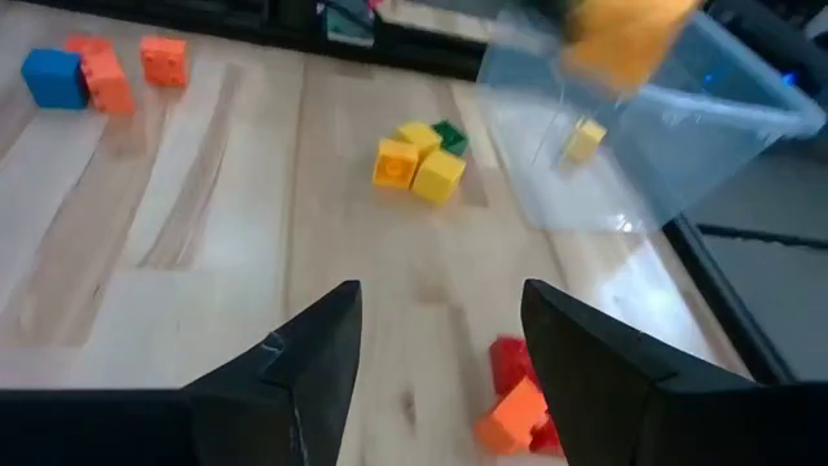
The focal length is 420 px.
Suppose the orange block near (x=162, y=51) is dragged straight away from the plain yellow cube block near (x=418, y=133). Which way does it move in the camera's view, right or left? left
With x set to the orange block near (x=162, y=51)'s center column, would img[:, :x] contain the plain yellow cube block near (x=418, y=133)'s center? no
